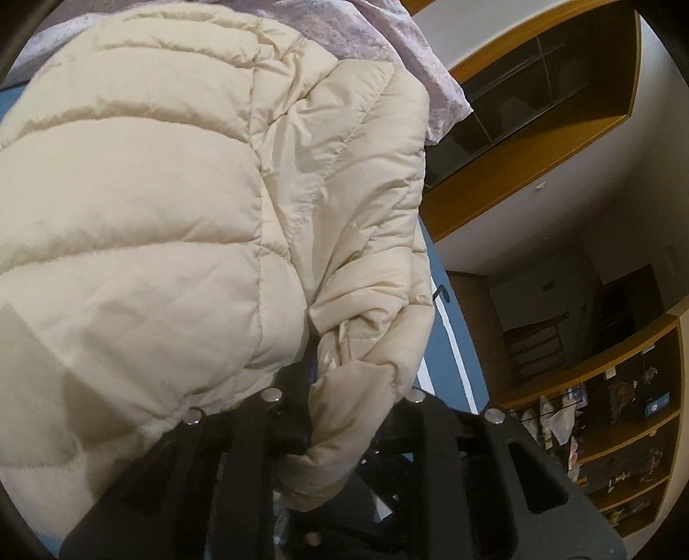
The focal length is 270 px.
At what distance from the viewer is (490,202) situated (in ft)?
4.30

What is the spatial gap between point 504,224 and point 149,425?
1.97 metres

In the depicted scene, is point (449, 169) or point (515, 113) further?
point (449, 169)

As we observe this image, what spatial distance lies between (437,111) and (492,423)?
53.1 cm

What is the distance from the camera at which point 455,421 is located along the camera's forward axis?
66mm

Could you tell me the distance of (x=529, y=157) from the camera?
112.3cm

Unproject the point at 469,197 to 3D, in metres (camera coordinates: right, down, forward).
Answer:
(0.755, -0.503, 1.404)

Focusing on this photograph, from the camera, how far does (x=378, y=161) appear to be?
0.12 meters

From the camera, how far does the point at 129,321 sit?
69 mm

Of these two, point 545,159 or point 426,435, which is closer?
point 426,435

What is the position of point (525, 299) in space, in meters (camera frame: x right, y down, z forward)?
(2.528, 0.238, 3.047)

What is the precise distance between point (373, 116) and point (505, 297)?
12.832 ft

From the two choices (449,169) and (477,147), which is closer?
(477,147)

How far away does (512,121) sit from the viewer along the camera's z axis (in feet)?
3.41

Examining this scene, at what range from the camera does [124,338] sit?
6.6 cm

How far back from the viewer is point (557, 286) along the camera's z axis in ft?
8.84

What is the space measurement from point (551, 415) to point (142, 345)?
2.08m

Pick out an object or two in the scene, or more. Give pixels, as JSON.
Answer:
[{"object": "cream puffer jacket", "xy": [172, 224]}]
